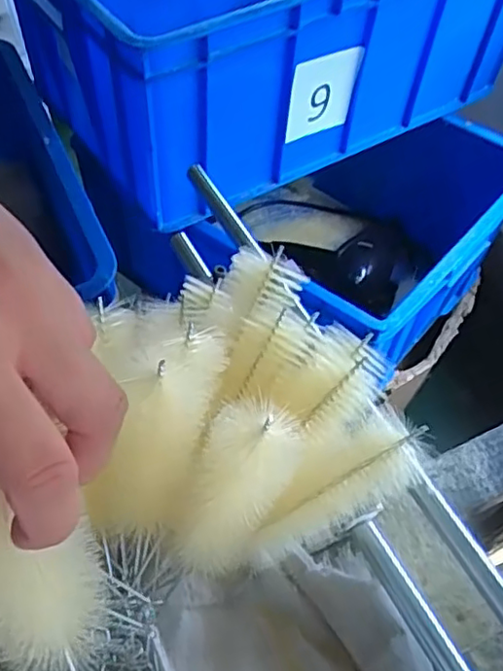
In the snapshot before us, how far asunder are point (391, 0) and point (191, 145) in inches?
11.23

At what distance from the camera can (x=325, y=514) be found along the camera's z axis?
345 millimetres

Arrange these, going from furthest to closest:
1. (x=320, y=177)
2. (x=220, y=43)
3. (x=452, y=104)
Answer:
(x=320, y=177) → (x=452, y=104) → (x=220, y=43)

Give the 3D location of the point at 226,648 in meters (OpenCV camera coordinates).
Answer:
(-0.018, 0.219, 0.424)

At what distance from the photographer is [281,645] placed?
0.42 metres

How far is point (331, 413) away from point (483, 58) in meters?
0.79

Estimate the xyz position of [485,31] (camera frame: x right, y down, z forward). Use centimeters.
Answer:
(31.3, -40.8, 89.6)

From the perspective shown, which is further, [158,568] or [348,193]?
[348,193]

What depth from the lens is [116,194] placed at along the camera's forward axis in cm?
86.1

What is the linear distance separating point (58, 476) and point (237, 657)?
34.5 cm

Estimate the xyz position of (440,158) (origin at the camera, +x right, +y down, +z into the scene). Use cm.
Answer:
(32.2, -30.2, 112.8)

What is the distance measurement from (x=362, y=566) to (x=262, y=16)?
530 mm

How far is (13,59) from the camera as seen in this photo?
2.363ft

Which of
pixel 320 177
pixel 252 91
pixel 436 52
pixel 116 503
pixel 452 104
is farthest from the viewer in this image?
pixel 320 177

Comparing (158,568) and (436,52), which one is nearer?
(158,568)

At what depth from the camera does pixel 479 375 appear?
1220mm

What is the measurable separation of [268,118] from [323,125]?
0.10 m

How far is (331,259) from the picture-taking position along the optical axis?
1.05 metres

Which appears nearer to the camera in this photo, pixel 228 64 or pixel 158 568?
pixel 158 568

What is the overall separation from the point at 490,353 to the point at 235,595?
0.91 metres

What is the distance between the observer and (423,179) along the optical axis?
1160 mm

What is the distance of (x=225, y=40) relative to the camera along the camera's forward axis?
2.097ft

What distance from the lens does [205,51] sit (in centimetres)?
63.0
